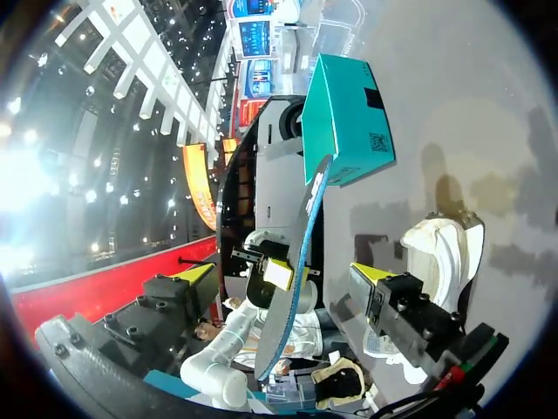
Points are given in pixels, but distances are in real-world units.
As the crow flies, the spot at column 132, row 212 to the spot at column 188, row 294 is 625 cm.
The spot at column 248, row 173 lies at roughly 268 cm from the camera.
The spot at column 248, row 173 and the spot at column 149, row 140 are 473 cm apart.
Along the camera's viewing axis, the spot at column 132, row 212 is 429 cm out.
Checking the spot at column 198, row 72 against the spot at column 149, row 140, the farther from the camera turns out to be the spot at column 198, row 72.
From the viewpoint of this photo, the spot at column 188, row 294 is 7 cm away.
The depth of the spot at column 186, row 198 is 656 cm.
